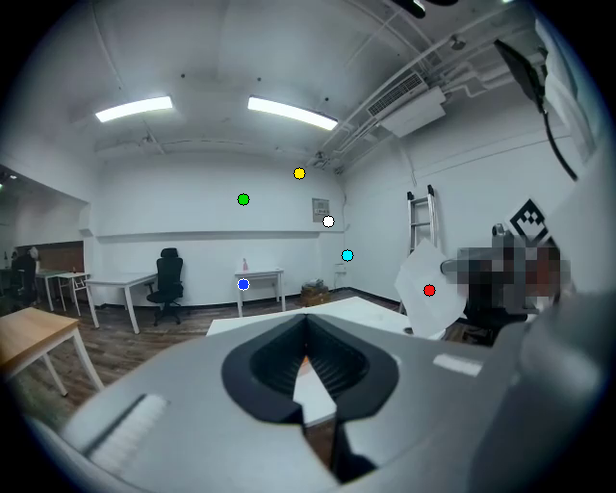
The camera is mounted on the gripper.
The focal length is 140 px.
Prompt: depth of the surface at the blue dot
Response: approximately 2.40 metres

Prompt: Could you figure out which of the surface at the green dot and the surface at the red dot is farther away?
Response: the surface at the green dot

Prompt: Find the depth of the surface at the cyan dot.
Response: approximately 3.12 metres

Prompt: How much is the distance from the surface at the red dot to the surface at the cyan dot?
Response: approximately 3.01 metres

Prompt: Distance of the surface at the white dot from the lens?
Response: approximately 3.02 metres

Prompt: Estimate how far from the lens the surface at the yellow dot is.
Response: approximately 2.76 metres

